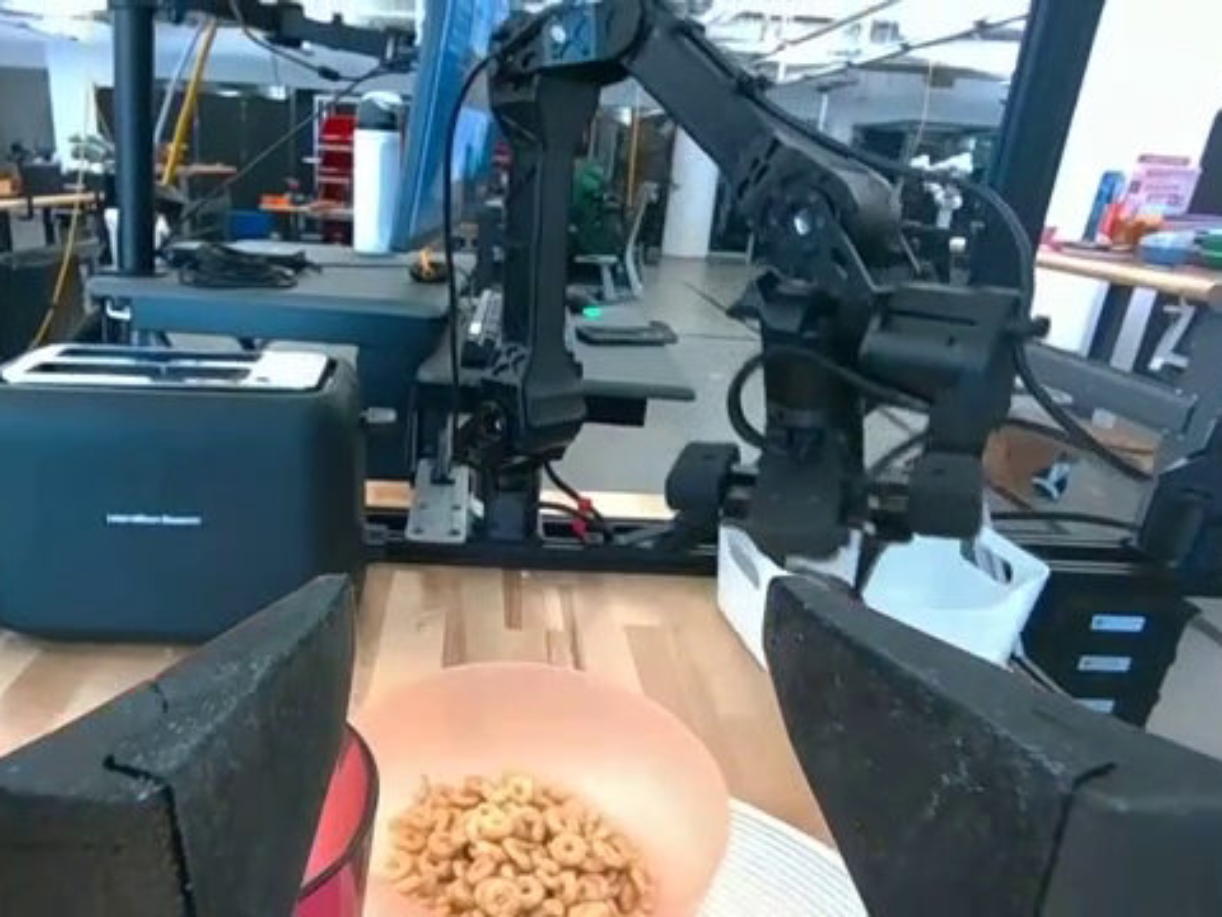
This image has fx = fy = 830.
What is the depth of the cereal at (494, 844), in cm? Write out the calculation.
Physical size ≈ 11.1 cm
Endpoints: (390, 844), (632, 844)
Size in pixels = 632 - 390 = 242 px
Depth = focal length * physical size / size in pixels = 830 * 11.1 / 242 = 38.1 cm
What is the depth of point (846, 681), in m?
0.086
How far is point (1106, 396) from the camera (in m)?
2.404
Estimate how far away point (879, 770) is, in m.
0.081
